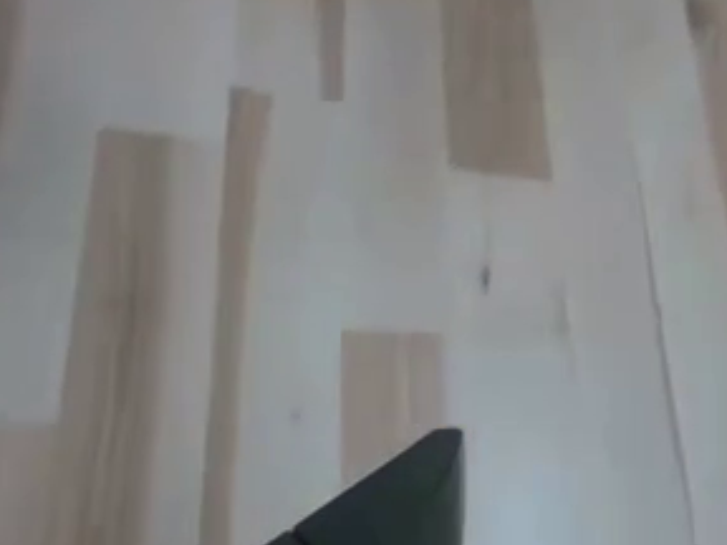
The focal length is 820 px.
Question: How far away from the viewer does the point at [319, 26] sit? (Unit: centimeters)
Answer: ~36.3cm

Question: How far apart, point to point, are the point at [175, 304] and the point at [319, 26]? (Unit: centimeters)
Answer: ~13.9cm

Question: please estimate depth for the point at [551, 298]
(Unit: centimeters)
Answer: ~32.4cm

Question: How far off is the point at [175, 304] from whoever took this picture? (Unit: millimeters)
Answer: ~299mm

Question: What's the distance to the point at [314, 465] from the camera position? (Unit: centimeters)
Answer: ~28.1cm

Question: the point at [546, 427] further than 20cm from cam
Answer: Yes

